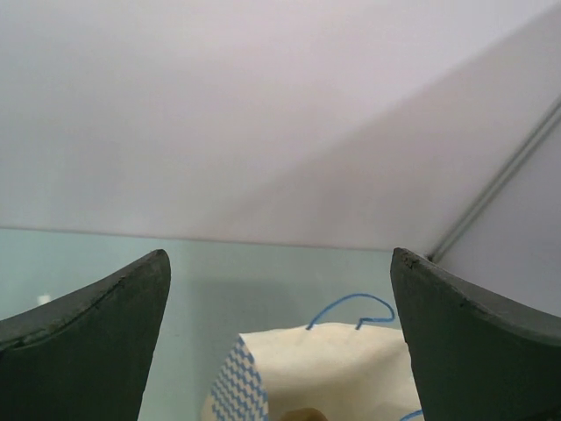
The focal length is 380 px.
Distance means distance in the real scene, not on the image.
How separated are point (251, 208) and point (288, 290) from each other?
0.707 feet

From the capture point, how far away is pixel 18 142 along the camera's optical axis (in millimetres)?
663

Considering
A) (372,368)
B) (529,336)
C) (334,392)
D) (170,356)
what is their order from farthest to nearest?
1. (170,356)
2. (334,392)
3. (372,368)
4. (529,336)

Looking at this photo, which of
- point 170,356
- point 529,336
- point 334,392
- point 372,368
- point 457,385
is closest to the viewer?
point 529,336

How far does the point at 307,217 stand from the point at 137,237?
0.408 meters

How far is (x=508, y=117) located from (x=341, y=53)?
18.31 inches

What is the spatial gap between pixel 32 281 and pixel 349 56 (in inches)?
28.66

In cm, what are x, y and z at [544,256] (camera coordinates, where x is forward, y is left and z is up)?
(87.4, -62.3, -10.9)

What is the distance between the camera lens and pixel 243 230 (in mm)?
931

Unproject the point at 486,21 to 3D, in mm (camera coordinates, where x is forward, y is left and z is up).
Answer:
(692, -384, 352)

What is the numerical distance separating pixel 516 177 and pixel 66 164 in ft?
3.415

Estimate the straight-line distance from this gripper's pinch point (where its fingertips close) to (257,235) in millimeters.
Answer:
808

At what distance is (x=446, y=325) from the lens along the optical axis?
0.099m

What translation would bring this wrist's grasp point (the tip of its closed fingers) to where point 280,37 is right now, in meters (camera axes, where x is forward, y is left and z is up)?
(0.484, 0.001, 0.310)

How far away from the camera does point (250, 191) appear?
853 millimetres

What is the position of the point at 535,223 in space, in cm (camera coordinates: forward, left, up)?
(90.1, -61.8, -3.1)

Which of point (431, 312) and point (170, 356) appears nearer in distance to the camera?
point (431, 312)

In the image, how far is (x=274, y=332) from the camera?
0.489 metres

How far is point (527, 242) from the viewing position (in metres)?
0.915

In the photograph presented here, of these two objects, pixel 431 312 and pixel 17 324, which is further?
pixel 431 312

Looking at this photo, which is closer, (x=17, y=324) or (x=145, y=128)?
(x=17, y=324)

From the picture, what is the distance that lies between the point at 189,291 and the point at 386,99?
0.574m

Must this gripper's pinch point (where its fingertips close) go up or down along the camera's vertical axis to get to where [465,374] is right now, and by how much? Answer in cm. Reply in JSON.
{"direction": "down", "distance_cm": 2.1}

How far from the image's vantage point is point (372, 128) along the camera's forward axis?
80.3cm

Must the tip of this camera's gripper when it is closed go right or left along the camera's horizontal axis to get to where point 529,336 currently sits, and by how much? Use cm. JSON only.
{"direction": "right", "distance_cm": 4.4}

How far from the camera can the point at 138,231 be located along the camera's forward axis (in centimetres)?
86.1

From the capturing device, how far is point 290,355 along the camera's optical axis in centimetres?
53.8
